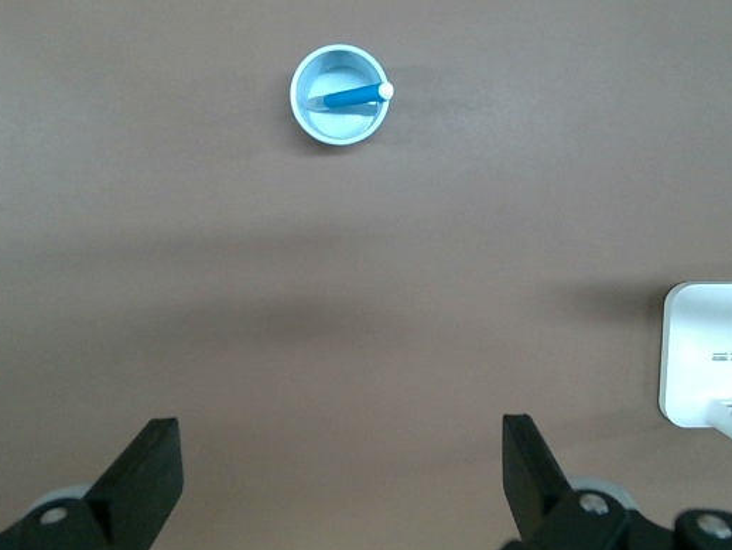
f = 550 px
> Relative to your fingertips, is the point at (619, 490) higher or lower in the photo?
The point at (619, 490) is lower in the photo.
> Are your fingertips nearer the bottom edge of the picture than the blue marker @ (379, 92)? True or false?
True.
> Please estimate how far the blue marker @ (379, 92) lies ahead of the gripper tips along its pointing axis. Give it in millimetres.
338 millimetres or so.
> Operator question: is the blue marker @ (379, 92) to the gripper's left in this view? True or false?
false
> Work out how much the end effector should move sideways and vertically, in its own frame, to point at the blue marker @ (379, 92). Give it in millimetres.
It's 15 millimetres right and 141 millimetres up.
